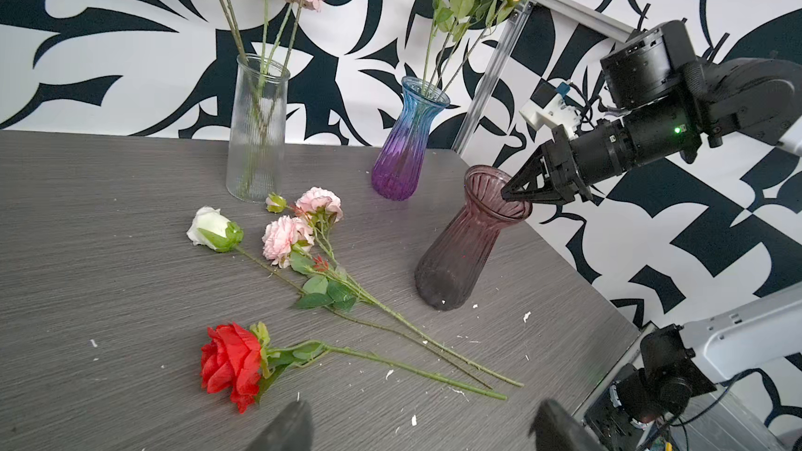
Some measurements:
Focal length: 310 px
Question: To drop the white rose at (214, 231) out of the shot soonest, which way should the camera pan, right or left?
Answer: right

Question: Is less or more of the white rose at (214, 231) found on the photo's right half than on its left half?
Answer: less

